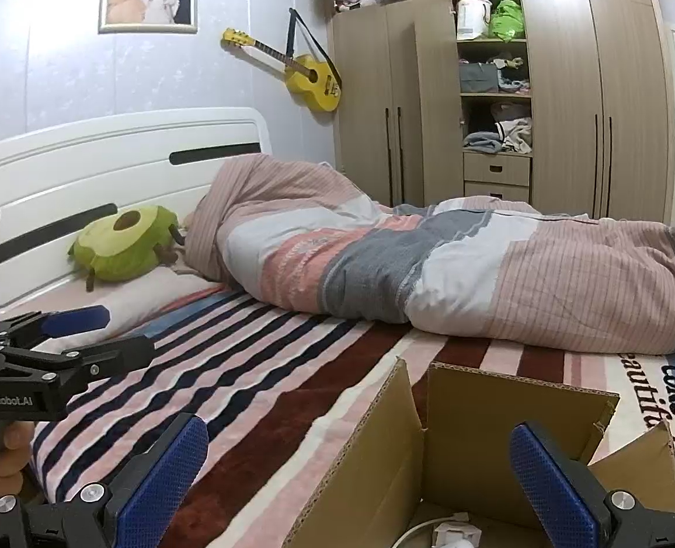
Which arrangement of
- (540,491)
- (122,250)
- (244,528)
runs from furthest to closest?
(122,250) → (244,528) → (540,491)

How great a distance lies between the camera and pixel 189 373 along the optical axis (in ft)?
1.84

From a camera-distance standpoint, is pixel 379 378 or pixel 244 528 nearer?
pixel 244 528

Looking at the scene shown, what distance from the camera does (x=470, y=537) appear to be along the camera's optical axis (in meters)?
0.22

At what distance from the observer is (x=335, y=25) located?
6.712 feet

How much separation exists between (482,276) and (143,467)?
0.58m

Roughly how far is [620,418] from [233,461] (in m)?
0.51

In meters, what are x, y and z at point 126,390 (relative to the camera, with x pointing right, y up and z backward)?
(-0.373, -0.190, -0.526)

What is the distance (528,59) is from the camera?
1516 millimetres

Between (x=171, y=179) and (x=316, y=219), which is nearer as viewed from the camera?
(x=316, y=219)

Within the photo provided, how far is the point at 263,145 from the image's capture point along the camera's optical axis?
1712mm

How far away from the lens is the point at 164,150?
49.05 inches

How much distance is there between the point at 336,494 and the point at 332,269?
557 millimetres

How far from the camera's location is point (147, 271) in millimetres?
858

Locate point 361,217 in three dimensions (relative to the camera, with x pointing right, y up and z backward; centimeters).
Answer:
(7.4, 17.6, -111.5)

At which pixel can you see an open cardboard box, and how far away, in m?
(467, 462), 0.240 m

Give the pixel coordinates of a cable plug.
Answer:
(455, 532)

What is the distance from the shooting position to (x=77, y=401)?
48.8cm

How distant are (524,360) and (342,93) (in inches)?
86.52
